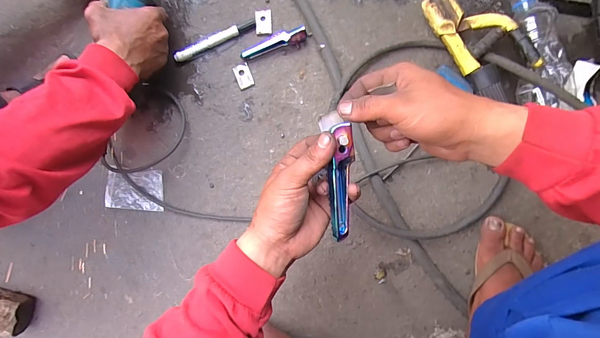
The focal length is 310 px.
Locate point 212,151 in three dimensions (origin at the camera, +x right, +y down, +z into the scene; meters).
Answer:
(-0.143, -0.028, 0.508)

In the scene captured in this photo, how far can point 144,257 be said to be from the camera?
51.8 cm

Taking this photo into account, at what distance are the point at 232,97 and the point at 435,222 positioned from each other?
37.7 centimetres

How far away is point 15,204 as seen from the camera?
0.935 ft

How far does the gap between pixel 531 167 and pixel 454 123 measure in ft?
0.20

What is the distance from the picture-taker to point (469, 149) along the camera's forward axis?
0.811 feet

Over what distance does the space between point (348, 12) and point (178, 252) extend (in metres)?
0.47

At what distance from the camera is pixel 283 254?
0.28 metres

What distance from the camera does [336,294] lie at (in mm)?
504

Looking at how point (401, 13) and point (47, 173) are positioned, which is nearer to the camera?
point (47, 173)

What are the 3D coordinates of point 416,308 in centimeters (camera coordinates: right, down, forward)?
(18.6, 22.1, 49.5)

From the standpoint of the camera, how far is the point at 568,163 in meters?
0.21

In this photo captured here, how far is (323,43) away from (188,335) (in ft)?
1.36

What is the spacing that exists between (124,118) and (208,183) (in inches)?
6.90

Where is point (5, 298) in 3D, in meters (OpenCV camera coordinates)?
(-0.473, 0.208, 0.500)

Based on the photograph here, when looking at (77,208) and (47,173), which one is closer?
(47,173)

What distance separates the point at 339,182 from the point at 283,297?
30.4 centimetres

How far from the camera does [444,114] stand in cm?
23.4

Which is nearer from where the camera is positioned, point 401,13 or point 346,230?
point 346,230

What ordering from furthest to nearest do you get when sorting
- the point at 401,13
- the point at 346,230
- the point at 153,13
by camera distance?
the point at 401,13
the point at 153,13
the point at 346,230

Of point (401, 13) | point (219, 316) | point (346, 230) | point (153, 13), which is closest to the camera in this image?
point (219, 316)

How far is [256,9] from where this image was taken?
49.0 cm

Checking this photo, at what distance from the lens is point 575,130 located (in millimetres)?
207
